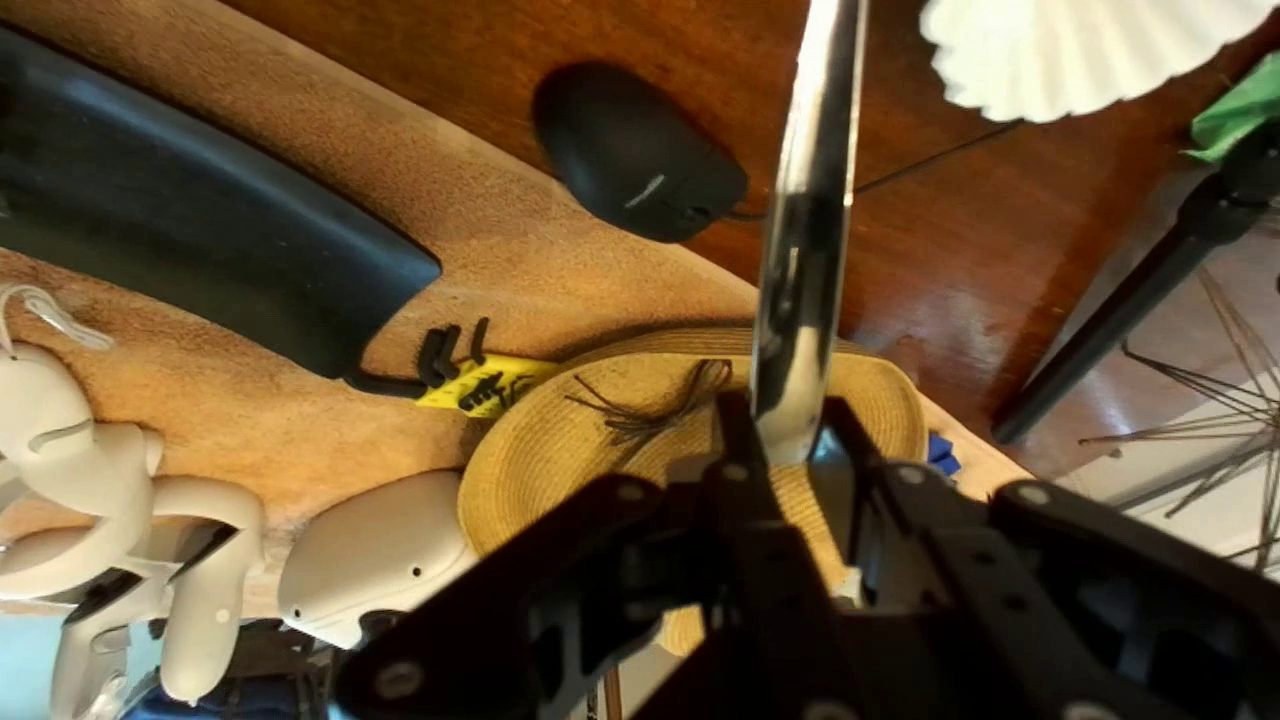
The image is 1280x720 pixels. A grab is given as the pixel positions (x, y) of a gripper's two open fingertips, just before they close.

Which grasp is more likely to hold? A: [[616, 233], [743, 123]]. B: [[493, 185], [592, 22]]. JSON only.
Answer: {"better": "A", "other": "slips"}

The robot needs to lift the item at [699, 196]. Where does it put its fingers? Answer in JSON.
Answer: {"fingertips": [[573, 216], [679, 70]]}

